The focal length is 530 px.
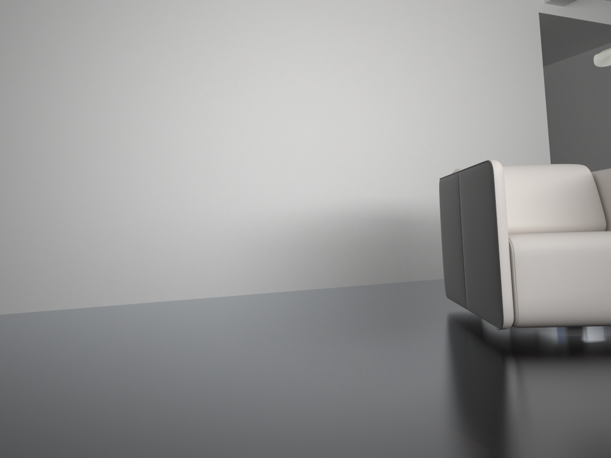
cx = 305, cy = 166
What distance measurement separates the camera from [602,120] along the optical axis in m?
5.64

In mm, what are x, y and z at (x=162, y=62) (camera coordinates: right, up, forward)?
(-910, 657, 3346)

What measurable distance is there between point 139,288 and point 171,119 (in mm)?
1053

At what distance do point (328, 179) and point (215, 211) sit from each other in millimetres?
833

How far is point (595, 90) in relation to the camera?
5723 mm

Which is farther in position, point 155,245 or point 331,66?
point 331,66

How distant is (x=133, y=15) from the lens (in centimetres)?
331

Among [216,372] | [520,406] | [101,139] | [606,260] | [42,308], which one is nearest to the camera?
[520,406]

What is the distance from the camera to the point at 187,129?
132 inches

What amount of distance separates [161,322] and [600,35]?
510 centimetres

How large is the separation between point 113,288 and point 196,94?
129 cm

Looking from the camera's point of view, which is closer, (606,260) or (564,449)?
(564,449)

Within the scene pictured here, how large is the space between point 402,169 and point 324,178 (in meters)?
0.65

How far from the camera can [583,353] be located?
1697 millimetres

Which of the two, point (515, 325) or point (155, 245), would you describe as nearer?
point (515, 325)

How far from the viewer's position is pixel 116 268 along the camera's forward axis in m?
3.10

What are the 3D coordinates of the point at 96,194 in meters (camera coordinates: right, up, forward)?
(-1.23, -0.17, 3.11)

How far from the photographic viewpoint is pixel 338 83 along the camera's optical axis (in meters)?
3.82

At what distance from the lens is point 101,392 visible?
4.73ft

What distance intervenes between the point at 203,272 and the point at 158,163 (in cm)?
73

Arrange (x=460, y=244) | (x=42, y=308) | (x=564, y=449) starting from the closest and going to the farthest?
(x=564, y=449), (x=460, y=244), (x=42, y=308)

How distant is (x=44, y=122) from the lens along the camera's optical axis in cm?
304

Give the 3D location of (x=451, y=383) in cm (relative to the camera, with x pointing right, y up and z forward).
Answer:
(40, -59, 143)
